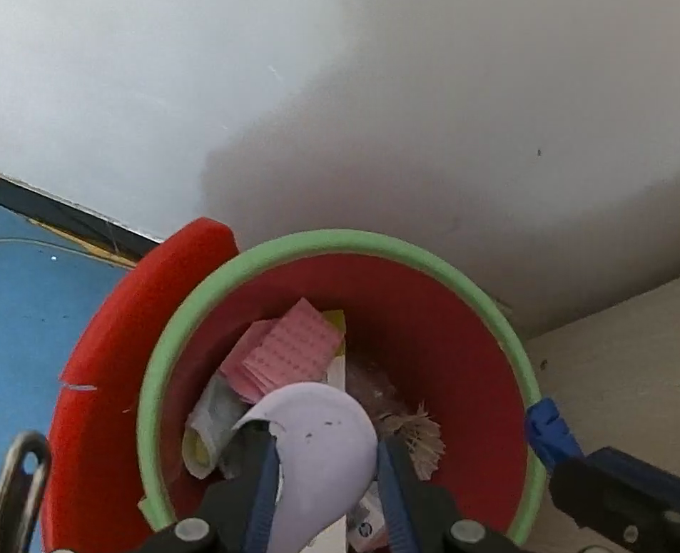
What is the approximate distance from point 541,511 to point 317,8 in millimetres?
421

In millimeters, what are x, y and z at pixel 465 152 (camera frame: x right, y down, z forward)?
(94, -95, 311)

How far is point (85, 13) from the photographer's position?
0.27 metres

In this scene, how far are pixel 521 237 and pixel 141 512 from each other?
371mm

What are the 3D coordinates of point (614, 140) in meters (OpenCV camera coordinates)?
(0.185, -0.098, 0.245)

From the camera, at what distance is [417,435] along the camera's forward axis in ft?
1.18

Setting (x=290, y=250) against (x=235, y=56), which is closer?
(x=290, y=250)

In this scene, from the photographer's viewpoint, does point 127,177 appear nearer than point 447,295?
No

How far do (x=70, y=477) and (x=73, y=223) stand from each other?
58.1 centimetres

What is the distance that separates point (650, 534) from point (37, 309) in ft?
2.62

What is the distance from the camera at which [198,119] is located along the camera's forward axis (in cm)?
36.3

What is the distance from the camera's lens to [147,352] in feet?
0.75

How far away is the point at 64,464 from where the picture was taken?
178 millimetres

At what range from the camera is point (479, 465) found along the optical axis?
29.4 cm

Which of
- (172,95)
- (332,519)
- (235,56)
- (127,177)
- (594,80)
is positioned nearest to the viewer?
(332,519)

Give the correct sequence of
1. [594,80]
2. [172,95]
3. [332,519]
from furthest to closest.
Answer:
[172,95], [594,80], [332,519]

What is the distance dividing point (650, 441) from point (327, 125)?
0.34 metres

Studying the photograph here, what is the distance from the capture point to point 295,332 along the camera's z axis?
0.30 m

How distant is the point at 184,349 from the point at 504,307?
1.192 ft

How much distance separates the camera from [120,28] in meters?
0.28

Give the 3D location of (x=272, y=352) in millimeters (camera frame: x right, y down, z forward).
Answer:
(-45, 50, 288)

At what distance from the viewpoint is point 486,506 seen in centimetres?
25.9
